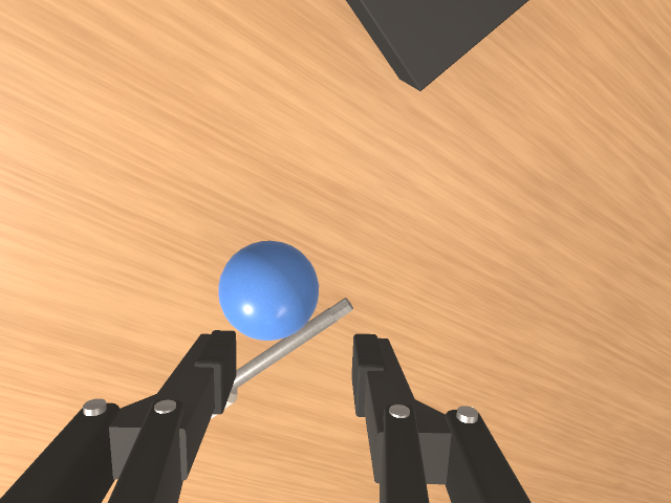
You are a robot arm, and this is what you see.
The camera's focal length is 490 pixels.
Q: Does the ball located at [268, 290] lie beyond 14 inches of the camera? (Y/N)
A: N
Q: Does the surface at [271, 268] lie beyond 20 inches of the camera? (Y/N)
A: N
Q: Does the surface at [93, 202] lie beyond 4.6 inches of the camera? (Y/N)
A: Y
